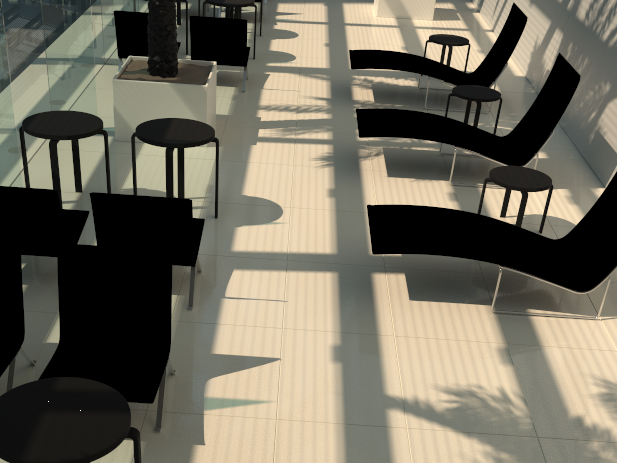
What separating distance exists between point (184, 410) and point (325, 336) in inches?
53.8

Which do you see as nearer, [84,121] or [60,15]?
[84,121]

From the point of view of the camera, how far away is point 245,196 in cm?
862

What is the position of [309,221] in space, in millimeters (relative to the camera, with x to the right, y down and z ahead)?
(8, -80, 8188)

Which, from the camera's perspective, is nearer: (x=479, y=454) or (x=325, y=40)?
(x=479, y=454)

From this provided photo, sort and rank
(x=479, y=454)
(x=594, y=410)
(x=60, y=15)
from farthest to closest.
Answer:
(x=60, y=15)
(x=594, y=410)
(x=479, y=454)

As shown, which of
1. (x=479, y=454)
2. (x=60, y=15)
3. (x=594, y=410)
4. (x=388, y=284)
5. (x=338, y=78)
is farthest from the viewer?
(x=338, y=78)

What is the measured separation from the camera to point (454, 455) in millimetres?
5147

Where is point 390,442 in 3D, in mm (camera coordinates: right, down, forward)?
(507, 1275, 5218)

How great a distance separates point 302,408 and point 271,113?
613cm

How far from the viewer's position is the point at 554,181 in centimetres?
960

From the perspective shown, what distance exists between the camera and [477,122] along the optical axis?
1039 cm

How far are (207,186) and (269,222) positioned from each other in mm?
994

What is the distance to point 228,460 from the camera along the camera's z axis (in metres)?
4.94

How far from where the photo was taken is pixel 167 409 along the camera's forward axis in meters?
5.36

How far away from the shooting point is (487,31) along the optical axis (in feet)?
52.8

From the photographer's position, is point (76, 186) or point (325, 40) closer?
point (76, 186)

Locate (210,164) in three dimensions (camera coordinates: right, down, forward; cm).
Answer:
(-102, -67, 934)

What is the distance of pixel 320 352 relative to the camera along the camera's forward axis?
612 cm

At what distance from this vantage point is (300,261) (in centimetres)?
743

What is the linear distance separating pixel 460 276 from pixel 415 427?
2.25m

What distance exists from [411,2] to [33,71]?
29.2 ft

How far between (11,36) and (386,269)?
13.5ft
